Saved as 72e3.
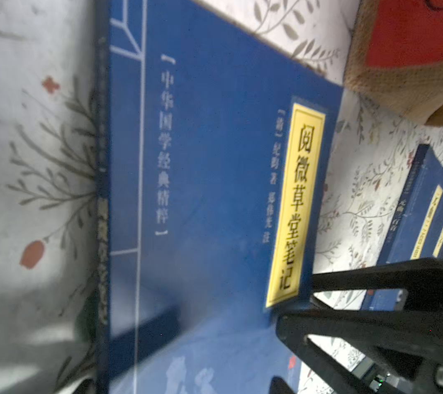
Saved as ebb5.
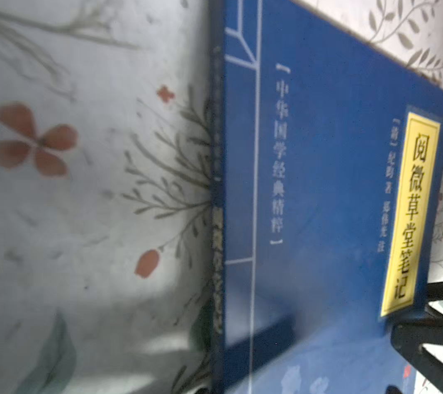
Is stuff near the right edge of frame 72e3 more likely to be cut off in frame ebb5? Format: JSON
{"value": "yes"}
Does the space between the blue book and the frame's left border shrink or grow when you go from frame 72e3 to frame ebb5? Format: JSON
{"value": "grow"}
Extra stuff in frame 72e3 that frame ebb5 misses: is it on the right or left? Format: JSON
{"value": "right"}
